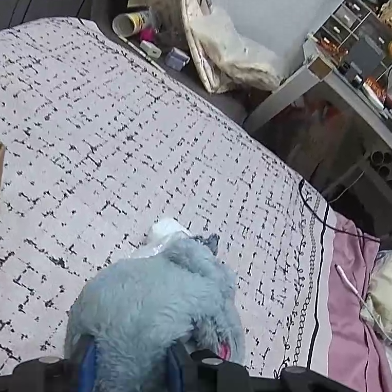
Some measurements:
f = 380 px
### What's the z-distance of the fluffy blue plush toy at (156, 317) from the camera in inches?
approximately 5.3 inches

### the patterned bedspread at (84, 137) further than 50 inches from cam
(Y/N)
N

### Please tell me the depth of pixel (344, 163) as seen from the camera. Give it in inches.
approximately 41.9 inches

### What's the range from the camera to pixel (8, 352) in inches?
approximately 10.3 inches

